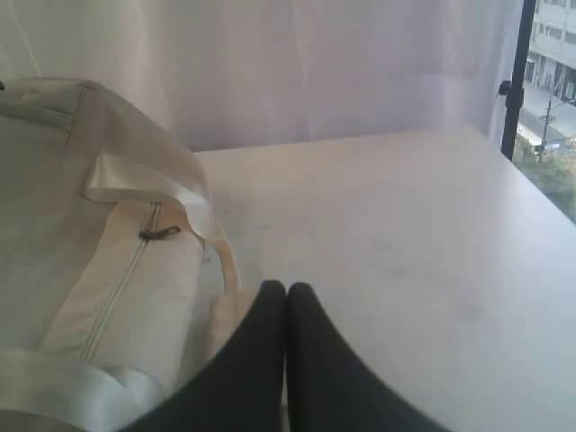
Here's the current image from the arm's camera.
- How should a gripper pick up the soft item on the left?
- Pinch a loose fold and lift slowly.
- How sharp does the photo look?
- The photo looks somewhat soft and hazy, without much fine detail.
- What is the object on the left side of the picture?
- It looks like a pale fabric bag with a zipper and a strap.
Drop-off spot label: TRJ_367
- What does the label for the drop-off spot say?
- The drop-off spot label says TRJ_367.
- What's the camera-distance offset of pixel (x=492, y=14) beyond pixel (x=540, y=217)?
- 22.1cm
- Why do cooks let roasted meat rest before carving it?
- So it keeps more of its juices.
